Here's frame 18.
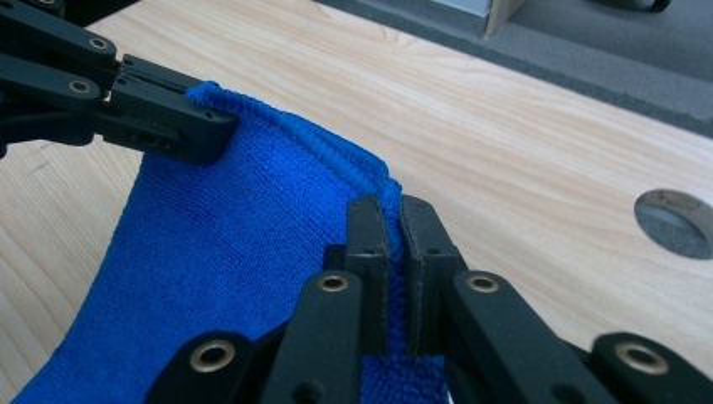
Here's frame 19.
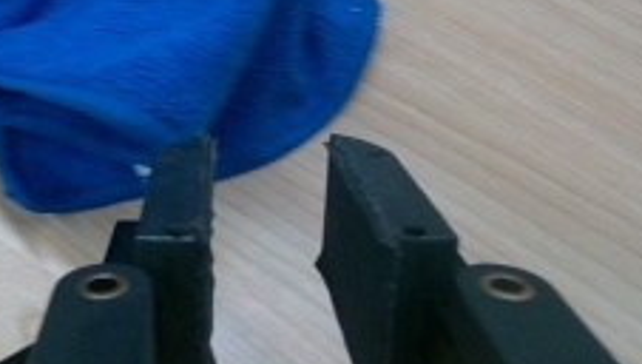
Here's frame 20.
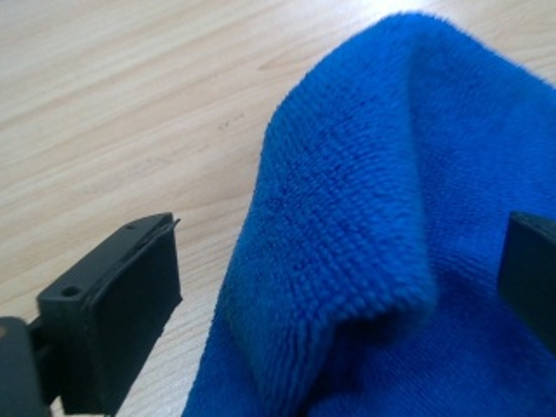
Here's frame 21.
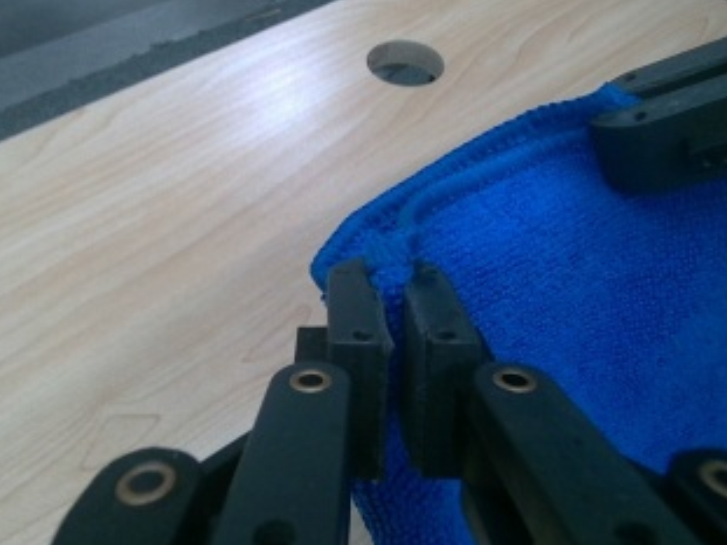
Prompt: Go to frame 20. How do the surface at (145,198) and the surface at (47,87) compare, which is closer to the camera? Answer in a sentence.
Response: It looks like the surface at (145,198) is nearer.

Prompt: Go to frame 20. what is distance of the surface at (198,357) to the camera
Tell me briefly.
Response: Around 13.3 cm.

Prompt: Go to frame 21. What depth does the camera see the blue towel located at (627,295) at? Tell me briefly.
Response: Roughly 11.9 cm.

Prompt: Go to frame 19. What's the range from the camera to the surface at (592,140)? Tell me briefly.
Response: Looks like 19.5 cm.

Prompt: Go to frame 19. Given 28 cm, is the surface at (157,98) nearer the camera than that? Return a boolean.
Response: True

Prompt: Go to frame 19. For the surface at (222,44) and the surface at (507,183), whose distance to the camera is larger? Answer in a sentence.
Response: It would be the surface at (507,183).

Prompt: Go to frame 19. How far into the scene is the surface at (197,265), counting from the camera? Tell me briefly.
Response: About 7.3 cm.

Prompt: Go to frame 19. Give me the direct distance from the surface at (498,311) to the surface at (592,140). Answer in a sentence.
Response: I get 14.2 cm.

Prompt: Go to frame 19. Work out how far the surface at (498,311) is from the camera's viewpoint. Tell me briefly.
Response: Approximately 6.9 cm.

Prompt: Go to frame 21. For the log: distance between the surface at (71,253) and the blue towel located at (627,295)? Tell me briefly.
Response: Straight line: 22.1 cm.

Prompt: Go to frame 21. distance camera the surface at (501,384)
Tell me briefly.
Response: 6.9 cm or so.

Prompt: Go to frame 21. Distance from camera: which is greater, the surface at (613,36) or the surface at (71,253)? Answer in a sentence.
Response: The surface at (613,36) is further.

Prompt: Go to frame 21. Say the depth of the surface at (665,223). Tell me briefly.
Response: 13.9 cm.

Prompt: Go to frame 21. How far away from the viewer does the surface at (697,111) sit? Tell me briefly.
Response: 10.8 cm from the camera.

